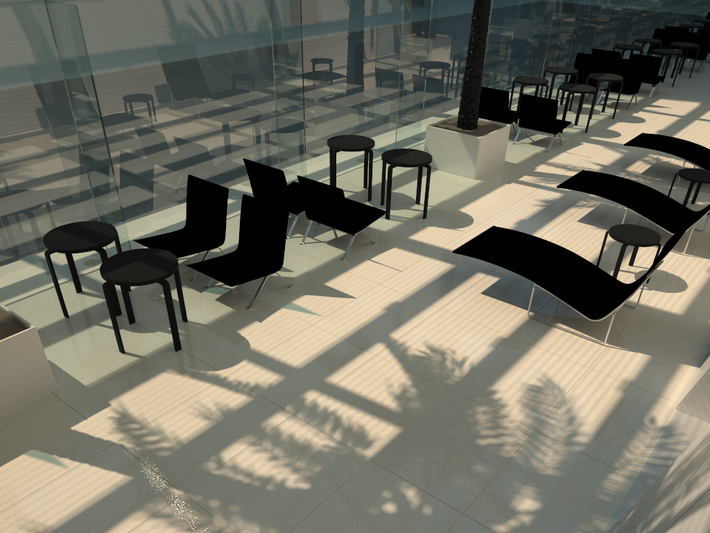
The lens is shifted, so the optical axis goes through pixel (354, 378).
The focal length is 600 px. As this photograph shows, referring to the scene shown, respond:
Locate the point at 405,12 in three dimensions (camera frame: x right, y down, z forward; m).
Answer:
(0.78, -5.65, 9.33)

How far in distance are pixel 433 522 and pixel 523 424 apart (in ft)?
4.41

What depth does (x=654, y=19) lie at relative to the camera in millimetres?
18271

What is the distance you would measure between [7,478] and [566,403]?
447 cm

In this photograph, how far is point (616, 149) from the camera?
1110cm

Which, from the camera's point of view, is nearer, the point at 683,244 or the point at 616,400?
the point at 616,400

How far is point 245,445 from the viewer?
4.74 meters

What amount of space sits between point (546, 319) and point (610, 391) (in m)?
1.23

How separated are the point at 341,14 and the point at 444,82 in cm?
316

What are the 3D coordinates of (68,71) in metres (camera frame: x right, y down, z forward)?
(-2.74, -2.95, 5.79)

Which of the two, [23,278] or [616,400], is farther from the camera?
[23,278]

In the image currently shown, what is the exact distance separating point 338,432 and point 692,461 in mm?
2713

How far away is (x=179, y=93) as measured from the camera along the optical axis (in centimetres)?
692

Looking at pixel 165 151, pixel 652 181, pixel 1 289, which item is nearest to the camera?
pixel 1 289

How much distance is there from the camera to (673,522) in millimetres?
2231

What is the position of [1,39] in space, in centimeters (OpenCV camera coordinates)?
(-314, -300, 536)

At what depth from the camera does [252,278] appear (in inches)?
247

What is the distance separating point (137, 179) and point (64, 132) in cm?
97

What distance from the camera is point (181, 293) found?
5.94m

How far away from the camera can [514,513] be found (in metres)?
4.24

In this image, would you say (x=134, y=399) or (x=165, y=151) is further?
(x=165, y=151)

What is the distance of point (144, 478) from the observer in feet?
14.6

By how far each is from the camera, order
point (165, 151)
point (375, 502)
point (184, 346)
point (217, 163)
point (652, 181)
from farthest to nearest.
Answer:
point (652, 181) → point (217, 163) → point (165, 151) → point (184, 346) → point (375, 502)
